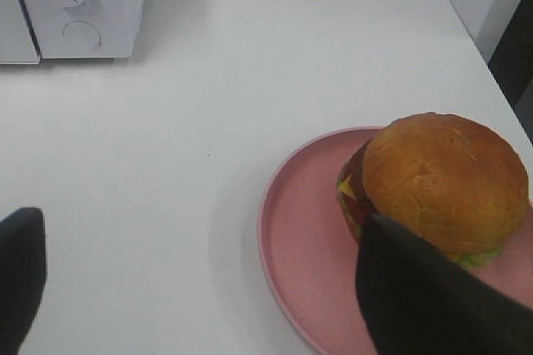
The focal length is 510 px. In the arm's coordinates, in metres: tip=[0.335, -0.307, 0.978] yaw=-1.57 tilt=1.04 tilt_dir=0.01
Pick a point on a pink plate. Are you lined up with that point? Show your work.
Pink plate: pixel (306, 245)
Where the gripper would land if lowered vertically: below the image
Gap right in the image ≈ 0.077 m
Gap up in the image ≈ 0.108 m
Image right, in the arm's axes = (cos(yaw), sin(yaw)) = (cos(-1.57), sin(-1.57)) = (0.001, -1.000)
Image up, in the arm's axes = (-sin(yaw), cos(yaw)) = (1.000, 0.001)
Move = gap right × image right + gap up × image up = 0.077 × (0.001, -1.000) + 0.108 × (1.000, 0.001) = (0.108, -0.077) m
New position = tip + move = (0.335, -0.307) + (0.108, -0.077) = (0.443, -0.384) m
Length of the move = √(0.108² + (-0.077)²) = 0.133 m
Lined up (within 0.02 m)? 0.133 ≥ 0.02, so no
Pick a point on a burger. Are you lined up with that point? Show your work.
Burger: pixel (441, 173)
Where the gripper would land if lowered vertically: below the image
Gap right in the image ≈ 0.138 m
Gap up in the image ≈ 0.106 m
Image right, in the arm's axes = (cos(yaw), sin(yaw)) = (cos(-1.57), sin(-1.57)) = (0.001, -1.000)
Image up, in the arm's axes = (-sin(yaw), cos(yaw)) = (1.000, 0.001)
Move = gap right × image right + gap up × image up = 0.138 × (0.001, -1.000) + 0.106 × (1.000, 0.001) = (0.106, -0.138) m
New position = tip + move = (0.335, -0.307) + (0.106, -0.138) = (0.441, -0.445) m
Length of the move = √(0.106² + (-0.138)²) = 0.174 m
Lined up (within 0.02 m)? 0.174 ≥ 0.02, so no
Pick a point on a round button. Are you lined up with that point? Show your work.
Round button: pixel (80, 35)
Where the gripper would land if lowered vertically: below the image
Gap right in the image ≈ -0.119 m
Gap up in the image ≈ 0.324 m
Image right, in the arm's axes = (cos(yaw), sin(yaw)) = (cos(-1.57), sin(-1.57)) = (0.001, -1.000)
Image up, in the arm's axes = (-sin(yaw), cos(yaw)) = (1.000, 0.001)
Move = gap right × image right + gap up × image up = -0.119 × (0.001, -1.000) + 0.324 × (1.000, 0.001) = (0.324, 0.119) m
New position = tip + move = (0.335, -0.307) + (0.324, 0.119) = (0.659, -0.188) m
Length of the move = √(0.324² + 0.119²) = 0.345 m
Lined up (within 0.02 m)? 0.345 ≥ 0.02, so no
